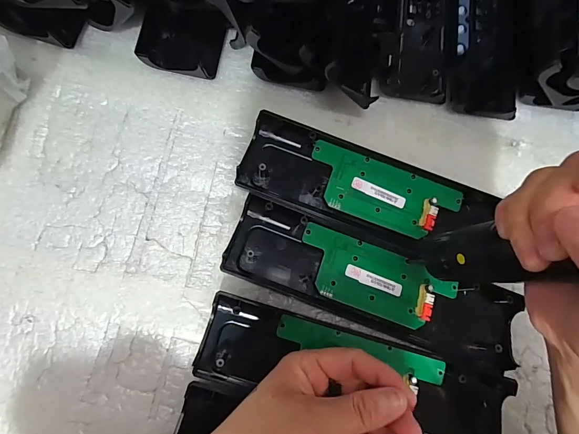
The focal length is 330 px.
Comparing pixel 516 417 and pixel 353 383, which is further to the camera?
pixel 516 417

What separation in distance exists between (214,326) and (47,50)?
0.289 m

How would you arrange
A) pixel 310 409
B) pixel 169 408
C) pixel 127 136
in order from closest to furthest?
pixel 310 409 → pixel 169 408 → pixel 127 136

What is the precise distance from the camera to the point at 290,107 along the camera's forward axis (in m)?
0.309

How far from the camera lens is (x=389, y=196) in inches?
11.51

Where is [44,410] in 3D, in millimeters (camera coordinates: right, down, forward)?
(-184, 146, 251)

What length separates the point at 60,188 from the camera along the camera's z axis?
0.924 ft

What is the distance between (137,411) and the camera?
258 mm

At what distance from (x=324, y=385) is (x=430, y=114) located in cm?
25.9

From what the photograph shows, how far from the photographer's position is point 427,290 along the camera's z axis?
0.276 m

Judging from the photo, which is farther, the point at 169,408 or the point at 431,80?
the point at 431,80

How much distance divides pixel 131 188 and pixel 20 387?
17.2cm

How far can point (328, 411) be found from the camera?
179mm

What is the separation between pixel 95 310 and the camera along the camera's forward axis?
0.880 feet

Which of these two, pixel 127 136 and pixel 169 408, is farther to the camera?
pixel 127 136

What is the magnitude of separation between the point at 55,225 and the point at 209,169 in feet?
0.441

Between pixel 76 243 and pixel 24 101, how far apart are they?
0.133 metres

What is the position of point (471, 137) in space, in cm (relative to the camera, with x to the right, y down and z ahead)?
(17.4, -7.6, 32.0)

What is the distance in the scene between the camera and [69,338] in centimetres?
26.3

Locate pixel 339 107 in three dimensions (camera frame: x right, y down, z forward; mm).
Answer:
(47, -103, 316)

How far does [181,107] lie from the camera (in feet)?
0.995

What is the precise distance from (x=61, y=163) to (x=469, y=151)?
1.205 feet

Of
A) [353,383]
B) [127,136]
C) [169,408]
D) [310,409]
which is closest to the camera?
[310,409]
